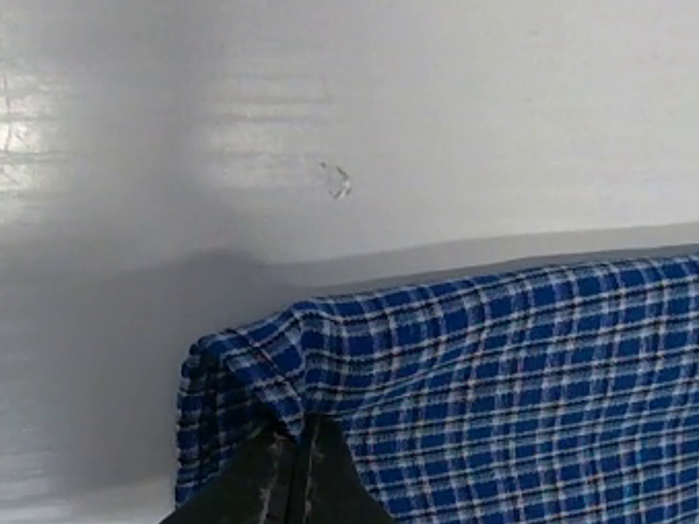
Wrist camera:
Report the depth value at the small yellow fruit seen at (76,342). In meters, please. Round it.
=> No small yellow fruit in this image.
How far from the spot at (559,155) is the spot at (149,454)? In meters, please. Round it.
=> Roughly 0.10 m.
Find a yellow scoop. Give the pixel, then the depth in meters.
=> Yellow scoop not visible.
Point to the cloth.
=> (664,401)
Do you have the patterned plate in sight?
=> No.
